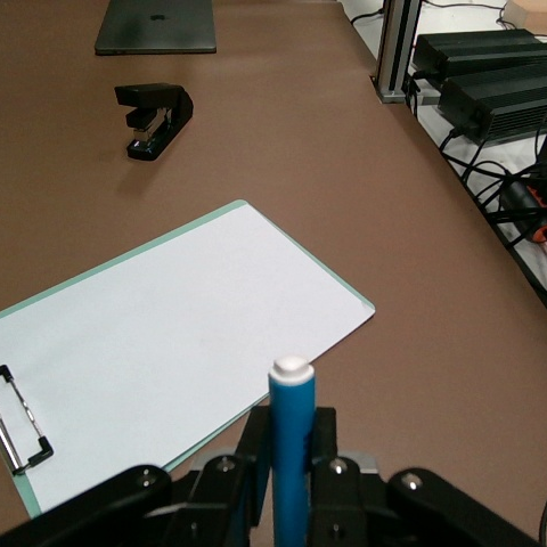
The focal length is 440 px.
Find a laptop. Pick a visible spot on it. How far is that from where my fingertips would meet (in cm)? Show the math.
Where the fingertips would meet: at (294, 436), depth ≈ 16.4 cm
Laptop: at (137, 27), depth ≈ 84.9 cm
Ahead = object depth - fingertip depth = 84.9 - 16.4 = 68.5 cm
Right of the fingertips ≈ -35.2 cm
Down from the fingertips ≈ -54.1 cm
Distance = sqrt(ahead^2 + right^2 + down^2) = sqrt(68.5^2 + (-35.2)^2 + (-54.1)^2) = 94.1 cm
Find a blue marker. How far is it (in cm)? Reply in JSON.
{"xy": [292, 384], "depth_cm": 14.9}
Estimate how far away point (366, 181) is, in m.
0.57
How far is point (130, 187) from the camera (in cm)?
53.1
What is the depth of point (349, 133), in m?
0.66
